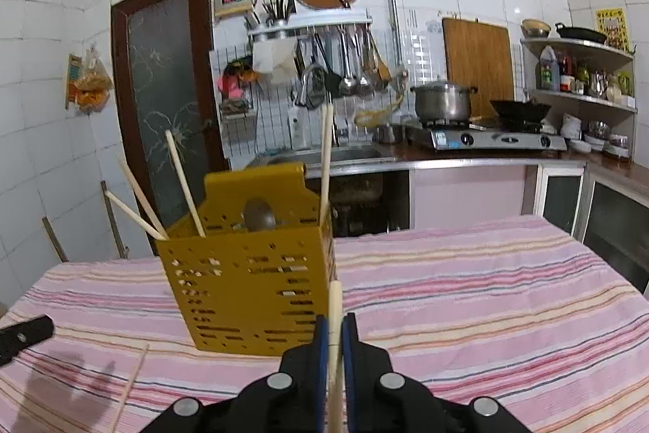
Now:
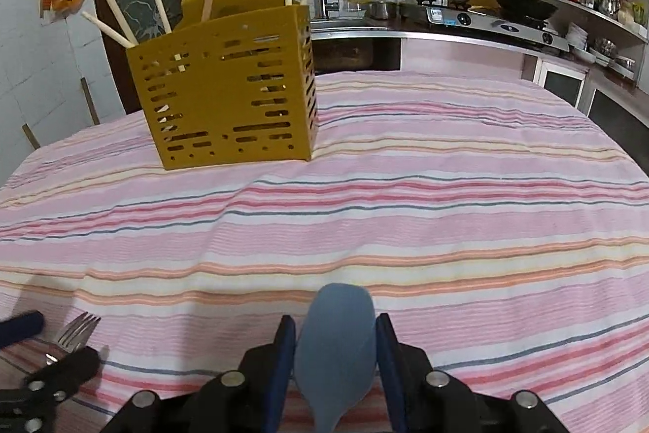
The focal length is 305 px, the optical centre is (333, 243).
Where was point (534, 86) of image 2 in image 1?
[538, 222]
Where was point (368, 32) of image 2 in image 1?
[378, 165]
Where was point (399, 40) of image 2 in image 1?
[407, 171]
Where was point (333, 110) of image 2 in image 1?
[355, 294]
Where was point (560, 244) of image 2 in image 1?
[554, 423]
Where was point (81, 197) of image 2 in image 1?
[114, 356]
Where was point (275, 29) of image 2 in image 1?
[301, 250]
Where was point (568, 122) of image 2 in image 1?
[572, 266]
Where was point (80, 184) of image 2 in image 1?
[110, 338]
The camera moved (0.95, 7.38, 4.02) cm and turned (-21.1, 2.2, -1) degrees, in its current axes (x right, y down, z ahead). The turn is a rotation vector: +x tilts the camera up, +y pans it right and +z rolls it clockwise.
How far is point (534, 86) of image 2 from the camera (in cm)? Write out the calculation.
Same point in image 1: (538, 222)
Lens distortion: too large to triangulate
Depth: about 36.9 cm
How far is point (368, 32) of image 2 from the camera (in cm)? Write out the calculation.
Same point in image 1: (378, 165)
Lens distortion: too large to triangulate
Depth: about 78.9 cm
